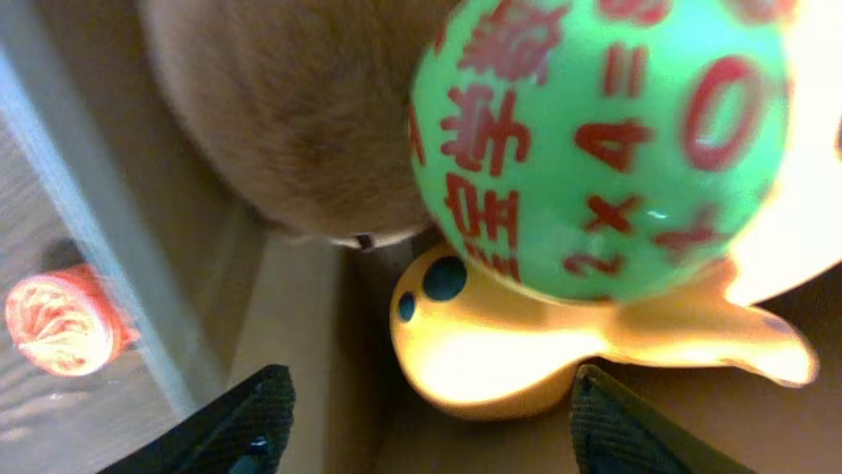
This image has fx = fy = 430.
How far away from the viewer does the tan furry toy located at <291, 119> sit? about 8.7 centimetres
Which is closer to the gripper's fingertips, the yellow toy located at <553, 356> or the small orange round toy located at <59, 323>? the yellow toy
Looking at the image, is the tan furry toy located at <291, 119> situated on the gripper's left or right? left
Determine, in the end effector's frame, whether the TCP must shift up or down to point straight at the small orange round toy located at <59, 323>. down
